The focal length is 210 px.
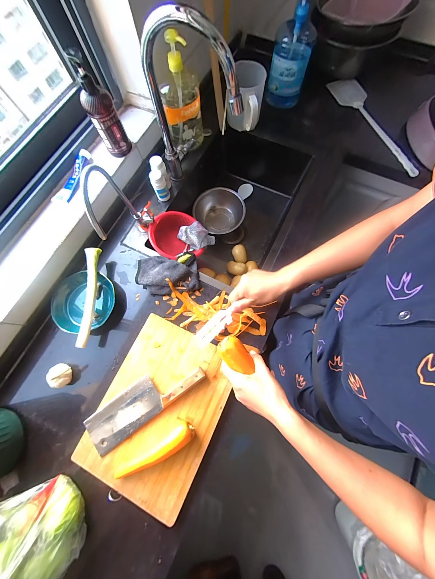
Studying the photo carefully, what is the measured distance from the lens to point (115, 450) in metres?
0.489

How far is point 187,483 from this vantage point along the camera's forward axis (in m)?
0.461

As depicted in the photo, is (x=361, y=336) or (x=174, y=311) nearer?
(x=361, y=336)

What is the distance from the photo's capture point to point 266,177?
2.928ft

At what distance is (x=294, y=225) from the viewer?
63.5cm

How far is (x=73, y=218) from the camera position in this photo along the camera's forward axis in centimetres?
57.0

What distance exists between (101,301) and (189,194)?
57.5cm

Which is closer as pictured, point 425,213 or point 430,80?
point 425,213

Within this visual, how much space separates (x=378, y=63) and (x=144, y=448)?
1.566 metres

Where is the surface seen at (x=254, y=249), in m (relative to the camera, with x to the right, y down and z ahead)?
(0.150, -0.160, 0.838)

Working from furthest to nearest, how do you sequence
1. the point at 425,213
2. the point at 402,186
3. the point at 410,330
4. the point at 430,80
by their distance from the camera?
the point at 430,80, the point at 402,186, the point at 425,213, the point at 410,330

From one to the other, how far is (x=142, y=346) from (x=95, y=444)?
0.783ft

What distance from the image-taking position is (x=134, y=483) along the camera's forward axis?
0.468 m

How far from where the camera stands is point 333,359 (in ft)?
1.040

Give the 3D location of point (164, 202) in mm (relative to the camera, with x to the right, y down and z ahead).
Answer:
(-172, -284, 687)

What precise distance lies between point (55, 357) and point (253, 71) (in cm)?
102.1

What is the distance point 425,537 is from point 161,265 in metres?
0.628

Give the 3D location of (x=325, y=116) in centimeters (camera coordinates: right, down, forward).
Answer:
(45.7, -73.5, 89.3)

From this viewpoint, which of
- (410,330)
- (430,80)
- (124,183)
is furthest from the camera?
(430,80)

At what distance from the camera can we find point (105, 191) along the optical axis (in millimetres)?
605

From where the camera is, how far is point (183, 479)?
0.465m

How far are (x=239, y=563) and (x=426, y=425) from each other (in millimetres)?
1382

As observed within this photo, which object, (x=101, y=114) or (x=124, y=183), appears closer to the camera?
(x=101, y=114)
